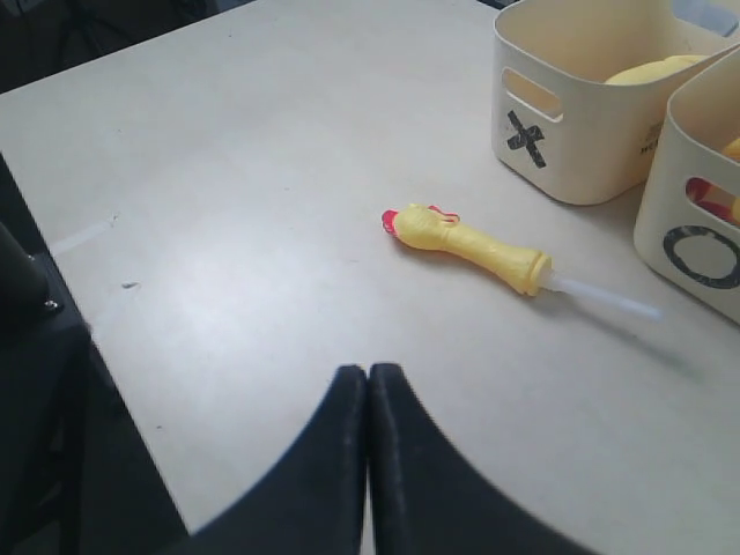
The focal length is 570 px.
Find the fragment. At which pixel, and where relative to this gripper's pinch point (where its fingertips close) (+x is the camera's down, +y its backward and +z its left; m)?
(468, 242), offset (-0.042, -0.395, -0.092)

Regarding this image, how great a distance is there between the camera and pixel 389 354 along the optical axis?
47.4 cm

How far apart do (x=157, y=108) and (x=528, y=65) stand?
19.74 inches

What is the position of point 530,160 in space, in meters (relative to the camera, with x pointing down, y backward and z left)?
(-0.095, -0.578, -0.163)

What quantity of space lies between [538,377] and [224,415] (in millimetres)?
247

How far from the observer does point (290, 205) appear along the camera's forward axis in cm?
61.4

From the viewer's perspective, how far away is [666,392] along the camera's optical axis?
432 millimetres

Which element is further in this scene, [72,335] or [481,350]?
[72,335]

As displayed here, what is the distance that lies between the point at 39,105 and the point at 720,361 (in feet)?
2.829

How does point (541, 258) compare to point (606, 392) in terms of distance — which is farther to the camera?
point (541, 258)

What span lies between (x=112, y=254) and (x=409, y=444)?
22.34 inches

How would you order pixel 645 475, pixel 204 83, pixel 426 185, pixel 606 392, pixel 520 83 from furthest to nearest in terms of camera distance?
pixel 204 83
pixel 426 185
pixel 520 83
pixel 606 392
pixel 645 475

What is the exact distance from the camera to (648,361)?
1.477ft

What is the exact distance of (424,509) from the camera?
6.7 centimetres

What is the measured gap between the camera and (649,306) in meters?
0.460

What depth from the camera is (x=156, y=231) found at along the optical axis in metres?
0.602

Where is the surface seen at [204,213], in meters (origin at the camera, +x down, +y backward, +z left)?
(-0.044, -0.615, 0.177)

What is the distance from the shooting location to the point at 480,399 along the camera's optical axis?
0.439m
